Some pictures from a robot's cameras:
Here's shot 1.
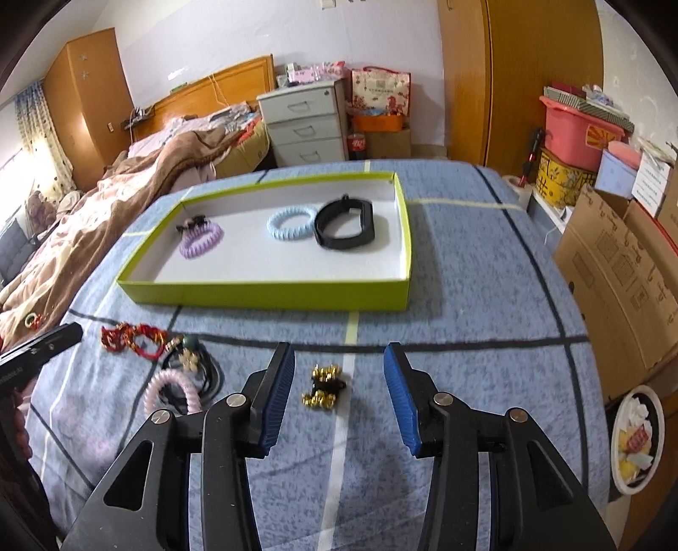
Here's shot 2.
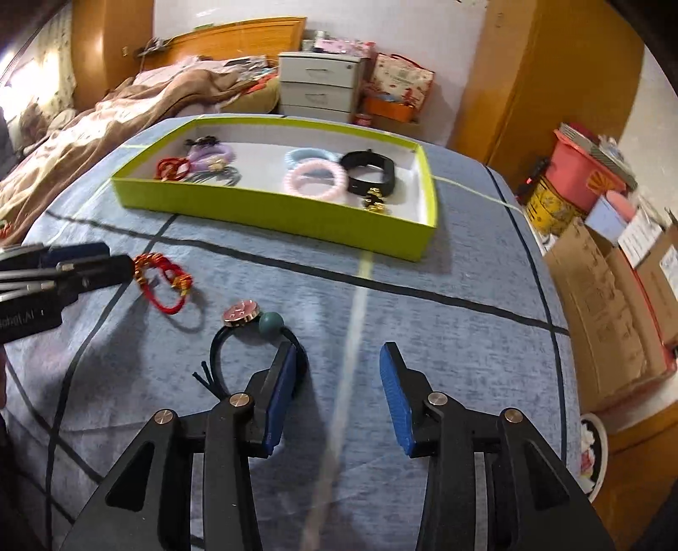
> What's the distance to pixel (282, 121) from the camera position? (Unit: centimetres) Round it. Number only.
24
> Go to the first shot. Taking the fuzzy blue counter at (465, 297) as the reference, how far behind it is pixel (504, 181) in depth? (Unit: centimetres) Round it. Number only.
11
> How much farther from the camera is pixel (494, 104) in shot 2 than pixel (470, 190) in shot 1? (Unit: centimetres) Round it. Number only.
44
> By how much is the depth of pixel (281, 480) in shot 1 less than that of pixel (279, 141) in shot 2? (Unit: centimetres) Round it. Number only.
15
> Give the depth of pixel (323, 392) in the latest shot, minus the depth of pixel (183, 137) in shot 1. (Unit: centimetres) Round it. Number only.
-70
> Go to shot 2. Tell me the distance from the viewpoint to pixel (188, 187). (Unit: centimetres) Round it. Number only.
15
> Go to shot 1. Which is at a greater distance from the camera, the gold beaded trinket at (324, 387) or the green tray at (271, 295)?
green tray
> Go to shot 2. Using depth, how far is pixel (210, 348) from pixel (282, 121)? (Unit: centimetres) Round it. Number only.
25
